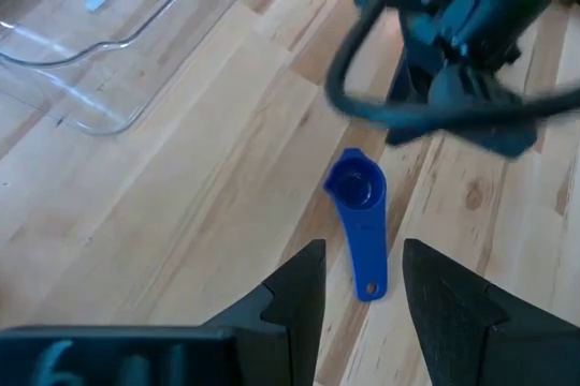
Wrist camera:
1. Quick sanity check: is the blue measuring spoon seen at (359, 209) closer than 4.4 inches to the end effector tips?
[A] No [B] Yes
[A] No
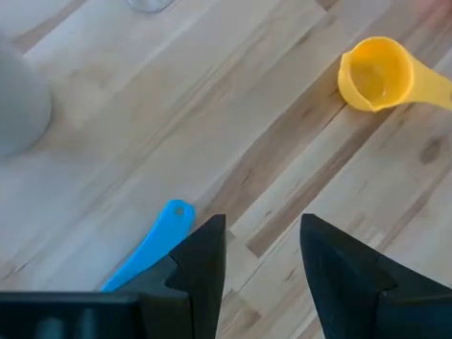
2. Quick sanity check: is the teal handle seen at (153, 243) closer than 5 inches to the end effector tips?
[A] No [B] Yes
[A] No
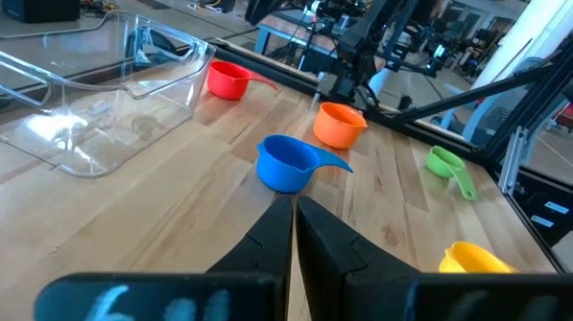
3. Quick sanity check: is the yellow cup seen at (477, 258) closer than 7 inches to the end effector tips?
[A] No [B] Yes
[A] No
